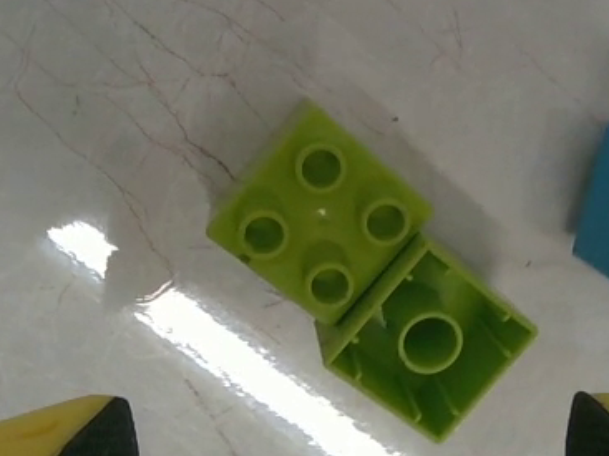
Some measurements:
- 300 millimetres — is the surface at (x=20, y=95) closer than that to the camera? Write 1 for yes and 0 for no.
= 1
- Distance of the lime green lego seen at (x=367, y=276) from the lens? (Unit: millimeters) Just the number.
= 126
